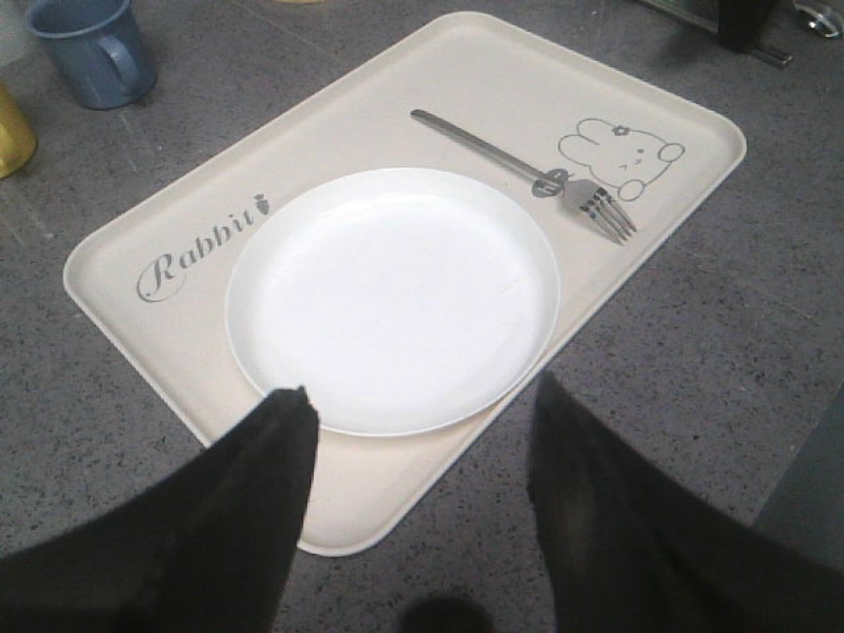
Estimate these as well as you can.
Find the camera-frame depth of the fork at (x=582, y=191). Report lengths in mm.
Looks like 408mm.

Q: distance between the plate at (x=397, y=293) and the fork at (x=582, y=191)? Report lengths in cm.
The distance is about 14cm.

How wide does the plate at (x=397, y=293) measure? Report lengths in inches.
Roughly 7in.

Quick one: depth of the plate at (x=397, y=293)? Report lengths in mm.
374mm.

